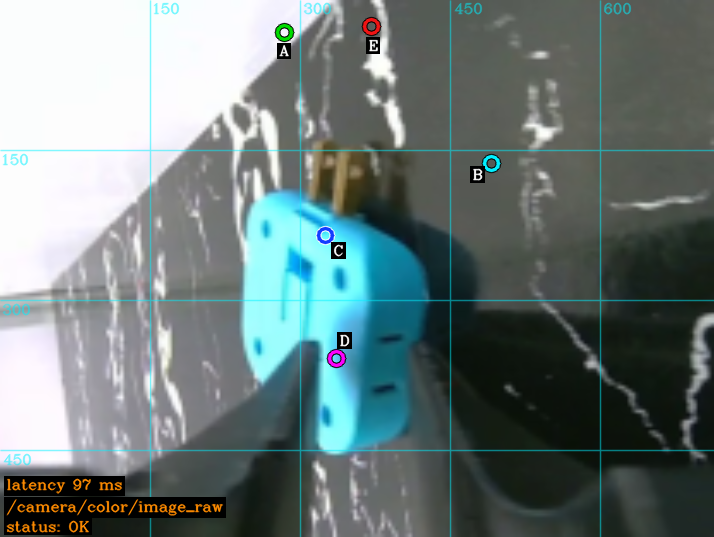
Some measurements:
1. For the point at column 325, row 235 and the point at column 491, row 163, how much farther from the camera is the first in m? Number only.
0.022
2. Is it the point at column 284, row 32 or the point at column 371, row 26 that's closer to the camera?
point at column 371, row 26
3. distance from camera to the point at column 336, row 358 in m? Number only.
0.146
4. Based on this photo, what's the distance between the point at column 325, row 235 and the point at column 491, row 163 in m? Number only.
0.042
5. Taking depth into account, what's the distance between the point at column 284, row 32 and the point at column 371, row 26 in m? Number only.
0.039
